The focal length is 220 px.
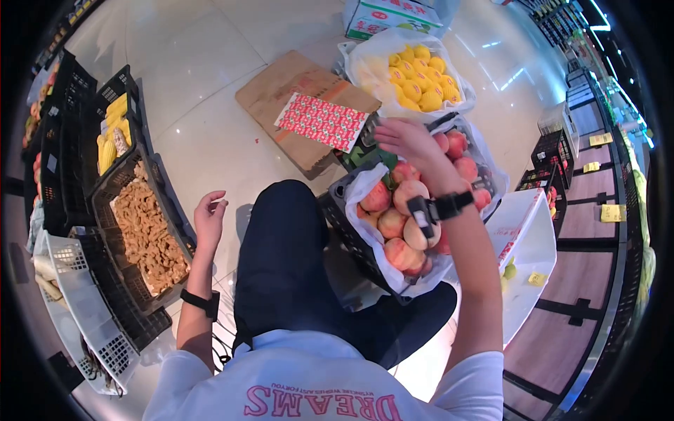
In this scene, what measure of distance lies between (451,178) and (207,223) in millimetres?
414

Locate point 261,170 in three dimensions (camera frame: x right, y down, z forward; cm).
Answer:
(-24.0, -9.4, 67.4)

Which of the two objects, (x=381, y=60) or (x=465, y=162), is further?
(x=381, y=60)

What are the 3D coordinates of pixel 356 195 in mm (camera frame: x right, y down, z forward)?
(43, -7, 445)

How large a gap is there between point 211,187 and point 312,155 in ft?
1.231

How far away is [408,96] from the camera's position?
26.44 inches

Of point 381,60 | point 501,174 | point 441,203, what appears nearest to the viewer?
point 441,203

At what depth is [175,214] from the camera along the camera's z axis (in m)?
0.602

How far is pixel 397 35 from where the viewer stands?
613 mm

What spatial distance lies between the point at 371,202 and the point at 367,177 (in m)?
0.062

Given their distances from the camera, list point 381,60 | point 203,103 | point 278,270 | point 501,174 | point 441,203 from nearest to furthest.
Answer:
1. point 441,203
2. point 278,270
3. point 501,174
4. point 381,60
5. point 203,103

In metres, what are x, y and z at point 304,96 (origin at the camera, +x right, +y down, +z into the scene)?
(-0.099, -0.332, 0.643)

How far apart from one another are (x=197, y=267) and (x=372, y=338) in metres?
0.389

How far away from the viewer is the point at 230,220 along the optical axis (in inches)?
25.72

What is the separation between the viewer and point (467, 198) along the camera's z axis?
276mm

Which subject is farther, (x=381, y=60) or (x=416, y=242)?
(x=381, y=60)

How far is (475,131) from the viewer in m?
0.495

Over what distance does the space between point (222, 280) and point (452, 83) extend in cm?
117.4

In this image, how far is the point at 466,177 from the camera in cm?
53.6

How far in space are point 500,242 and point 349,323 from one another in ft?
1.926

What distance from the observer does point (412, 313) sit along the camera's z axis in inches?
17.90

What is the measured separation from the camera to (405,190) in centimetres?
44.0

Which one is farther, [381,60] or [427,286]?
[381,60]
